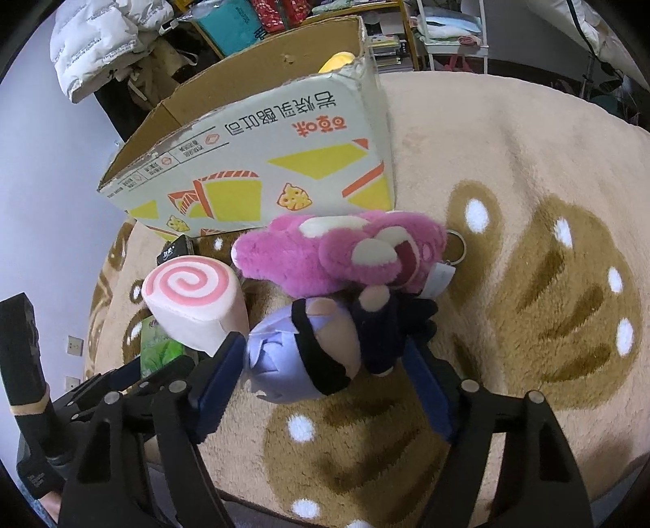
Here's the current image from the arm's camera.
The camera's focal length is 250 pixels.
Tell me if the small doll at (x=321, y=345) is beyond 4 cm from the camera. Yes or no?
Yes
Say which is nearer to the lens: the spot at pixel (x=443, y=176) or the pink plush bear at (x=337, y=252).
pink plush bear at (x=337, y=252)
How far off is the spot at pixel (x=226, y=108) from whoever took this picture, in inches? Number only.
3.7
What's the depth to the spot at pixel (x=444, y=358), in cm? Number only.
12.9
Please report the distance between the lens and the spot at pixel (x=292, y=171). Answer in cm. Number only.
13.7
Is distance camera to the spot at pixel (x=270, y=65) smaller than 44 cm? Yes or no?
Yes
